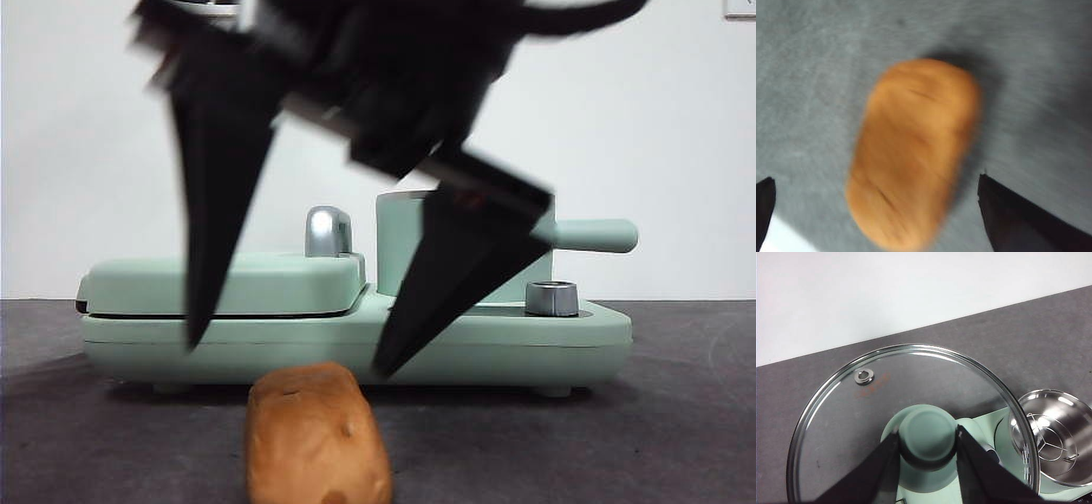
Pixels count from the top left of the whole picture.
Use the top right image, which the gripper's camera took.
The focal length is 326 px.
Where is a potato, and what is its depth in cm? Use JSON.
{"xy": [914, 152], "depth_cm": 13.0}
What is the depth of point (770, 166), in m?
0.202
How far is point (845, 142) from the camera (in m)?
0.188
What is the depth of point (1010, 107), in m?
0.164
